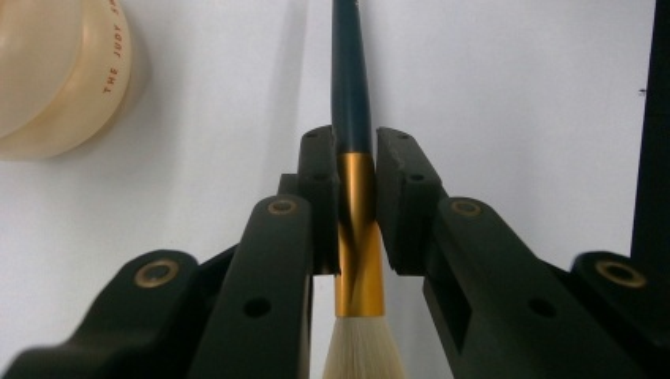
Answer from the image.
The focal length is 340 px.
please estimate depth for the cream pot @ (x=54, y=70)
Around 129 mm.

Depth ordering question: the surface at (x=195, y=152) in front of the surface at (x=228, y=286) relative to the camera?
No.

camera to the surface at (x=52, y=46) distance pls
Around 125 mm.

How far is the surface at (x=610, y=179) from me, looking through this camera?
Around 167 mm.

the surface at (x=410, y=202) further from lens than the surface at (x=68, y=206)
No.

